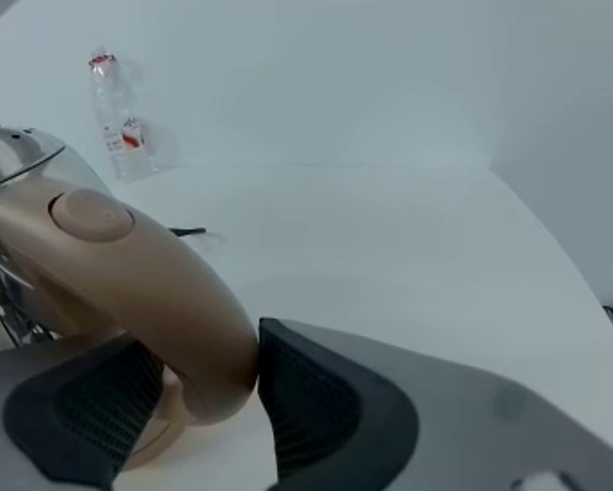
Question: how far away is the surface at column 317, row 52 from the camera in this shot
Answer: 37.8 cm

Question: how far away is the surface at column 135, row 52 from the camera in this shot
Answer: 37.2 cm

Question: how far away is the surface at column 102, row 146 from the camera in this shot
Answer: 51.9 cm

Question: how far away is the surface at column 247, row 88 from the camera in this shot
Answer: 42.2 cm

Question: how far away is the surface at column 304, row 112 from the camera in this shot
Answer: 44.7 cm

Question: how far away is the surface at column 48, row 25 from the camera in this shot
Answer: 30.4 cm

